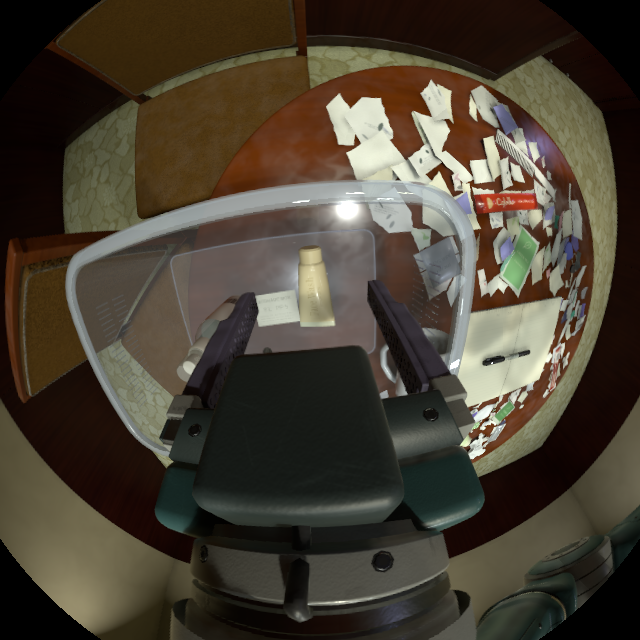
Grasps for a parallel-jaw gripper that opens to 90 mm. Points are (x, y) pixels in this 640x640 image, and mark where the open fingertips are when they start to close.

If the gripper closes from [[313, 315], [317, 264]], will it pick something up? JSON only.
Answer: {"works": false, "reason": "too_narrow"}

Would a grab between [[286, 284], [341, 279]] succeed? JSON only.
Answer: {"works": true}

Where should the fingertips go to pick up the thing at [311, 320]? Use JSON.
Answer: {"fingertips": [[290, 289], [338, 286]]}

